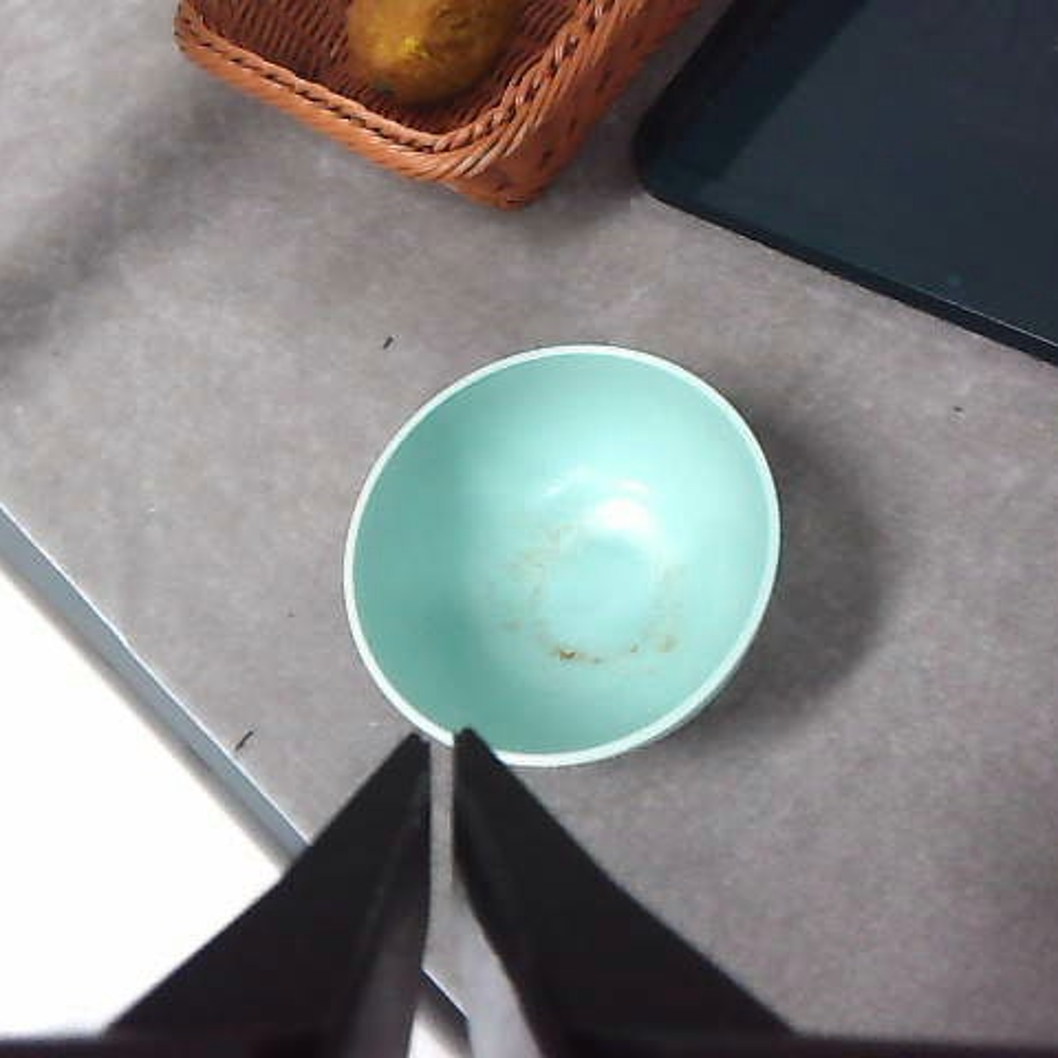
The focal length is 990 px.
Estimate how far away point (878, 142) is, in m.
0.331
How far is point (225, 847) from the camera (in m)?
0.326
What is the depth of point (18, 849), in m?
0.355
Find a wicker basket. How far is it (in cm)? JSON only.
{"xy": [530, 111], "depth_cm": 32.1}
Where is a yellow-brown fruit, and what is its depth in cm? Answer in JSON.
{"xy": [426, 40], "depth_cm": 37.1}
